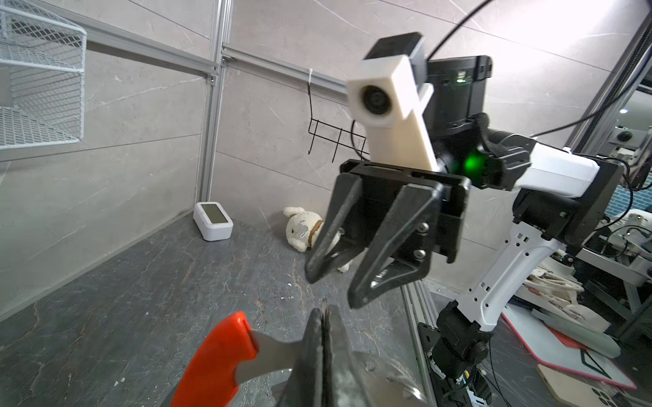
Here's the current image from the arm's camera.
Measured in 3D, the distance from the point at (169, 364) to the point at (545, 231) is 642 mm.
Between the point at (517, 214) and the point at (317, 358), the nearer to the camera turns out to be the point at (317, 358).
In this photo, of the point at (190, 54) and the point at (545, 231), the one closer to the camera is the point at (545, 231).
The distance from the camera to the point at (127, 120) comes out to 476 mm.
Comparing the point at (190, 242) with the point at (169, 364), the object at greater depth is the point at (190, 242).
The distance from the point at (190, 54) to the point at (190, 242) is 446 mm.
